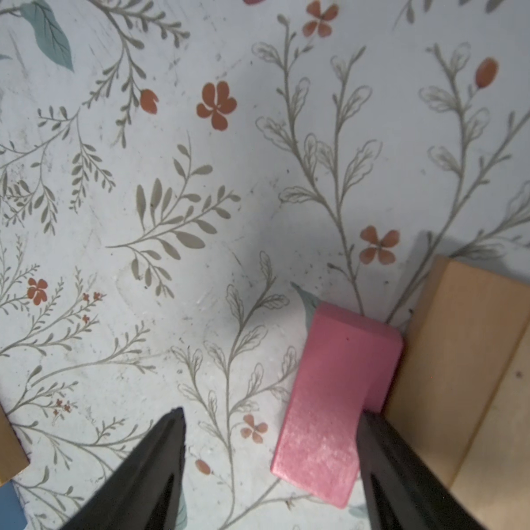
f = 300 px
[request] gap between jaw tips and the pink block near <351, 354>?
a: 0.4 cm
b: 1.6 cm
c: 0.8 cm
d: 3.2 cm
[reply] d
